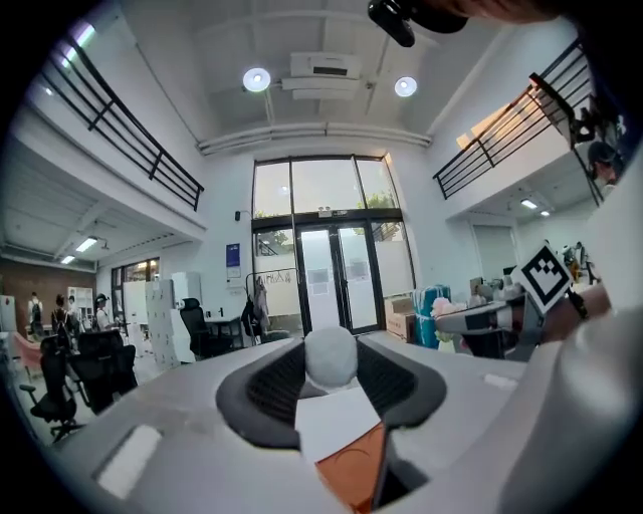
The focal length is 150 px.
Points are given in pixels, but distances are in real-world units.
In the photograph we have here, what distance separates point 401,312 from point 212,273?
3552 millimetres

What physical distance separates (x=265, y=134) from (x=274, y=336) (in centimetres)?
433.8

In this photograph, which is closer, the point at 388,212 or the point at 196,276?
the point at 196,276

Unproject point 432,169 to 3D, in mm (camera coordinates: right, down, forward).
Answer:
(2880, -2472, 3170)

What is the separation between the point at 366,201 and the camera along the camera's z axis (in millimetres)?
3196

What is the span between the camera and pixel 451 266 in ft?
9.504

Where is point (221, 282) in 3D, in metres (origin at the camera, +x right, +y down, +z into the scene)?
(-1.904, 0.395, 2.468)

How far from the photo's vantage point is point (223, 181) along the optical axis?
2743mm

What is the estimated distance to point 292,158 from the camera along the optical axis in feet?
10.533

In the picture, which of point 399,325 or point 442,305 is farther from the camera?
point 399,325

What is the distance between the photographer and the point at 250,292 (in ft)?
8.345

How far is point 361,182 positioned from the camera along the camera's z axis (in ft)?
10.610

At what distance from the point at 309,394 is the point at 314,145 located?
4.063 meters

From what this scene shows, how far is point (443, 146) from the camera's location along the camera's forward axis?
259.0 cm

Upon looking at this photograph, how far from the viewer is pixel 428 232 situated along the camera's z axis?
295.4cm

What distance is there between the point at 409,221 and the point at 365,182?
1.370 metres
